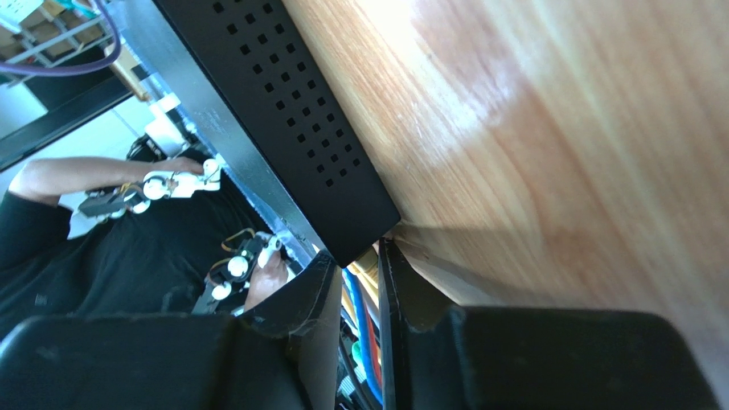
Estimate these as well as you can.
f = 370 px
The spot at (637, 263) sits 5.2 centimeters from the camera.
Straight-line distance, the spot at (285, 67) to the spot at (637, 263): 8.2 centimeters.
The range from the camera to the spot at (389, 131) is 8.7 centimeters.
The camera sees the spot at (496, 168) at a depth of 6.3 centimeters.
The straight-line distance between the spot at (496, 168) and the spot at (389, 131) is 3.1 centimeters.
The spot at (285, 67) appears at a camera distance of 9.2 centimeters.
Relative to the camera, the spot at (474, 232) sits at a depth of 8.6 centimeters.
